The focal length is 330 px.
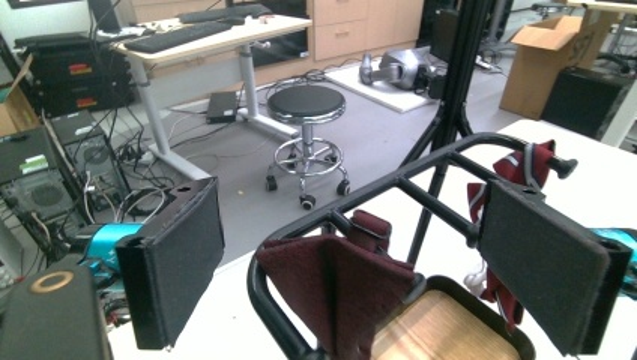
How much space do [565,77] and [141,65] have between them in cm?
220.5

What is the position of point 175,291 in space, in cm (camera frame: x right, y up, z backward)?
(-3.3, -2.6, -7.5)

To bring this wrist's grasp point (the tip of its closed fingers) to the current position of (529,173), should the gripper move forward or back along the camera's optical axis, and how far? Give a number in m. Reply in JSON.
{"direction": "forward", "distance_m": 0.085}

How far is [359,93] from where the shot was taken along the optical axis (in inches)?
98.14

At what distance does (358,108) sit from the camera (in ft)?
7.598

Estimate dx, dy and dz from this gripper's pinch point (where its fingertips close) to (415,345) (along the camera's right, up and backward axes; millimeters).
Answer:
(73, -136, -166)

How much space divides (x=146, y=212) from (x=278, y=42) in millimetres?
1892

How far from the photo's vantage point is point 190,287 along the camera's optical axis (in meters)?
0.082

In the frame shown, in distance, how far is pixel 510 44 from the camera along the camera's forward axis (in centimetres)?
324.0

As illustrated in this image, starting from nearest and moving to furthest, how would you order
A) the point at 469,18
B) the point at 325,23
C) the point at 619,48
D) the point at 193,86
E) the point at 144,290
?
the point at 144,290
the point at 469,18
the point at 193,86
the point at 325,23
the point at 619,48

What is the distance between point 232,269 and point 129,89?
2.434 meters

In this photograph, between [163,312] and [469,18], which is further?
[469,18]

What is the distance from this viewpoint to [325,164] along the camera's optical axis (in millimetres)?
1609

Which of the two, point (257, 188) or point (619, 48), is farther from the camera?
point (619, 48)

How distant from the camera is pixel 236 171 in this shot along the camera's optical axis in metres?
1.675

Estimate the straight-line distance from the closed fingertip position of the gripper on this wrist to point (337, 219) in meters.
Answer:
0.037

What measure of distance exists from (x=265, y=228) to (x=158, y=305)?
130.3 centimetres

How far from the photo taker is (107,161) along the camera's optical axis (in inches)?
52.75

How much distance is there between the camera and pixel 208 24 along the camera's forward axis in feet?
4.495

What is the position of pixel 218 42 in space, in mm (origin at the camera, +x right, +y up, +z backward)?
(-371, 508, -1201)

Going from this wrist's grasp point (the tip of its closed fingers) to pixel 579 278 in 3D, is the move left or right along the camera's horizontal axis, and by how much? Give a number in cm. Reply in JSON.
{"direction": "right", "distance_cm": 4.0}

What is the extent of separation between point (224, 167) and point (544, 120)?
192.3cm

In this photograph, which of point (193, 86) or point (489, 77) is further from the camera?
point (489, 77)

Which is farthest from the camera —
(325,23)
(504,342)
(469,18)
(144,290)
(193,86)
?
(325,23)

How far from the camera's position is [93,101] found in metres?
2.239

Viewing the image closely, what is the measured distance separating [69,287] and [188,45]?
4.253 feet

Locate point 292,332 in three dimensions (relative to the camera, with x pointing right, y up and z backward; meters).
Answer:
(-0.007, -0.042, -0.090)
